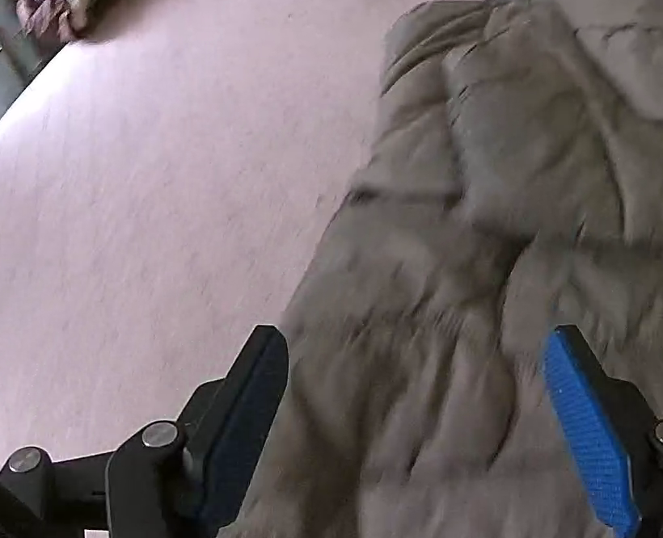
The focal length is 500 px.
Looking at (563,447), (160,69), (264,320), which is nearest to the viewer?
(563,447)

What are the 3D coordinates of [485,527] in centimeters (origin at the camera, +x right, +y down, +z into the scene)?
(5.1, 9.5, 15.6)

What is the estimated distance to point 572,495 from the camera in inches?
5.98

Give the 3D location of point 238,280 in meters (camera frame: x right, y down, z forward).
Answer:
(-0.056, 0.008, 0.293)

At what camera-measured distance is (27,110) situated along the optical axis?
1.743 ft

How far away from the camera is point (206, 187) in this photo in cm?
35.1

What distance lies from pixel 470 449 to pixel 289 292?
139mm

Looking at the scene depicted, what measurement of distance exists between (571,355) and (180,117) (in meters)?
0.398

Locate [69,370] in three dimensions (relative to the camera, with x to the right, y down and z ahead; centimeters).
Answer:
(-17.0, 6.8, 28.4)

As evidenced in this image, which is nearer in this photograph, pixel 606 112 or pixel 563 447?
pixel 563 447

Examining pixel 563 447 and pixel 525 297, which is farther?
pixel 525 297

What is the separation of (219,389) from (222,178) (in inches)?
10.85

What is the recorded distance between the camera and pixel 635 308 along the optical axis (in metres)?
0.190

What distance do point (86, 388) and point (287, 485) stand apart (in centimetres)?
16.4

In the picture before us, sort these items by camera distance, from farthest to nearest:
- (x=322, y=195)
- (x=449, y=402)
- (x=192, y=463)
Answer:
(x=322, y=195) > (x=449, y=402) > (x=192, y=463)

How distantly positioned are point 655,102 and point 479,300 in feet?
0.444

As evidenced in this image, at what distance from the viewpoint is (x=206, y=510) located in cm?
7.1

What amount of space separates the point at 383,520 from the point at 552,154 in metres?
0.171

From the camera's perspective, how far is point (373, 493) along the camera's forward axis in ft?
0.581

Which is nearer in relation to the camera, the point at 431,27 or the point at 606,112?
the point at 606,112

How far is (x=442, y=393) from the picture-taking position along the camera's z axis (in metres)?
0.191

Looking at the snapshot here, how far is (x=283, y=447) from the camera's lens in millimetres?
183

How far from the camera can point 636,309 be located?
0.190 m
